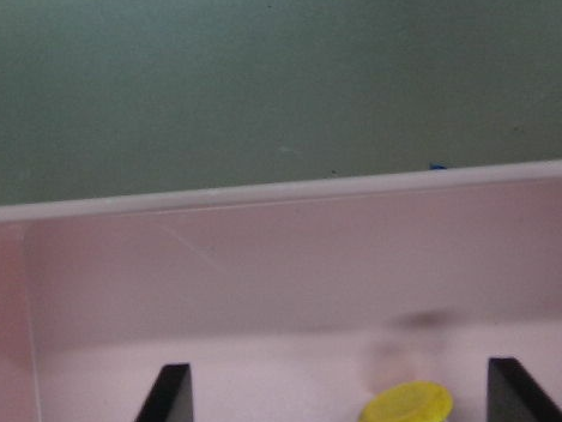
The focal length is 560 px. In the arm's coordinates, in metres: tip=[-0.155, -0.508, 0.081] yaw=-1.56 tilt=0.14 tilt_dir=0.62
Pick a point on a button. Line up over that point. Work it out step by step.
Button: pixel (403, 415)
Where the gripper would land: (341, 318)
Gap right in the picture ≈ 0.024 m
Gap up in the picture ≈ -0.031 m
Picture right, in the arm's axes = (cos(yaw), sin(yaw)) = (cos(-1.56), sin(-1.56)) = (0.011, -1.000)
Picture up, in the arm's axes = (-sin(yaw), cos(yaw)) = (1.000, 0.011)
Move = gap right × picture right + gap up × picture up = 0.024 × (0.011, -1.000) + (-0.031) × (1.000, 0.011) = (-0.031, -0.024) m
Target = tip + move = (-0.155, -0.508) + (-0.031, -0.024) = (-0.186, -0.532) m
Length of the move = √((-0.031)² + (-0.024)²) = 0.039 m
Lined up before the move (within 0.02 m)? 0.039 ≥ 0.02, so no
